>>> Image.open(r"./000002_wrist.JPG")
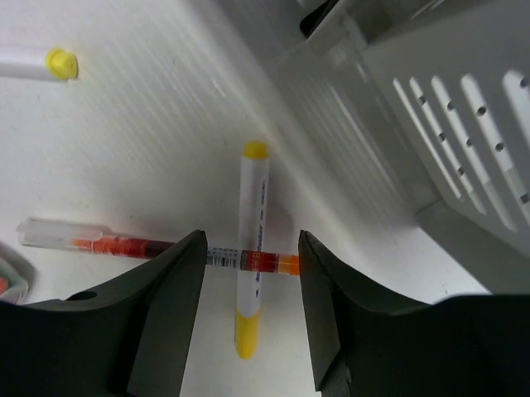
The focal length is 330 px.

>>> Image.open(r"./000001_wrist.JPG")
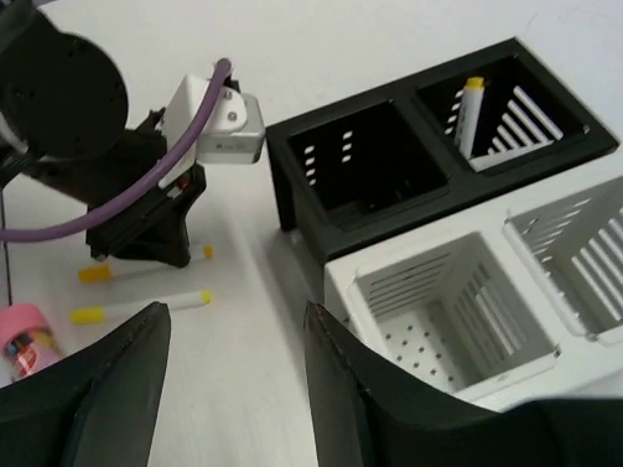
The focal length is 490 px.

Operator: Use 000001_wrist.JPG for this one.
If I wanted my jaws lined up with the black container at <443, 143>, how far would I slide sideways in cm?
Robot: 11.9 to the right
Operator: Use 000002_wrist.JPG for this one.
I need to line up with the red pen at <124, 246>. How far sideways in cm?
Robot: 6.6 to the left
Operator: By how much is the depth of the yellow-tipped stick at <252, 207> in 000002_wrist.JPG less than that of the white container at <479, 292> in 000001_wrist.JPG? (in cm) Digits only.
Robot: 12.6
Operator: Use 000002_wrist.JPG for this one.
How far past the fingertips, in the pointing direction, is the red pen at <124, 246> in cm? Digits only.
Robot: 0.5
